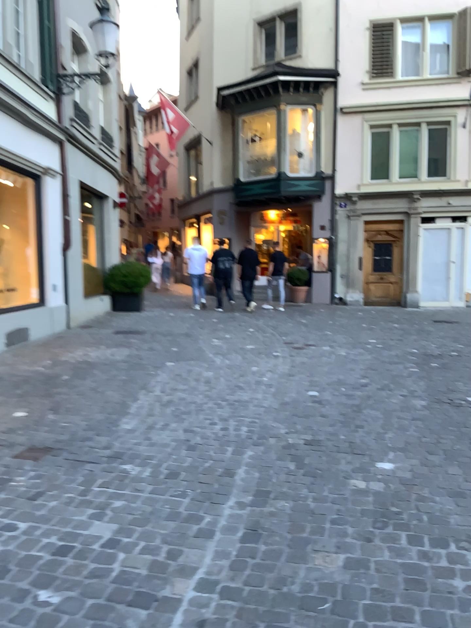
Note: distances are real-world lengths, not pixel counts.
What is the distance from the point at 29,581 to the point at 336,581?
1171mm

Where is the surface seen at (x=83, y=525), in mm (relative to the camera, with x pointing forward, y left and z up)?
(2408, 696, -1003)

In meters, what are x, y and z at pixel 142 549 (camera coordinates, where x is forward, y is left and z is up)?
(2.22, 0.39, -1.03)

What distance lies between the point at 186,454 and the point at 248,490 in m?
0.62

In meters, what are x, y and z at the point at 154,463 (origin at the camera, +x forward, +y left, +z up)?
(3.11, 0.48, -0.93)

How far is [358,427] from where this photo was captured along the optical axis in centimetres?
374

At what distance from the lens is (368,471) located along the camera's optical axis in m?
2.97

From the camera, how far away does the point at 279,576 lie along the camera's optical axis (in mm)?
2045

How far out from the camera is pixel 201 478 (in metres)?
2.92

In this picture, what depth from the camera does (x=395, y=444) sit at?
11.1 ft

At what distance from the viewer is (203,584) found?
6.60ft

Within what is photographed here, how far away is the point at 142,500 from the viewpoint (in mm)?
2652

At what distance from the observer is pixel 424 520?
241cm

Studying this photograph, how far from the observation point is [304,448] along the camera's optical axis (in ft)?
11.0

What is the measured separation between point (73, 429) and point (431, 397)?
115 inches
